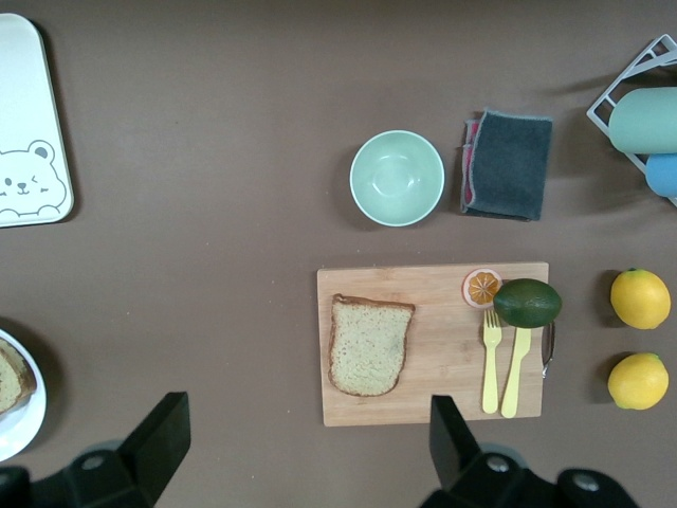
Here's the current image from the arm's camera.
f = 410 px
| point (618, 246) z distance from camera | 59 centimeters |
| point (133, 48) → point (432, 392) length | 63 centimeters |
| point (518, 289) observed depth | 53 centimeters |
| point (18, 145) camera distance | 55 centimeters |
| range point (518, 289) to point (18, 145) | 70 centimeters |
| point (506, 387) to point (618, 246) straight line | 26 centimeters |
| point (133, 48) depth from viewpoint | 54 centimeters |
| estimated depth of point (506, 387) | 60 centimeters |
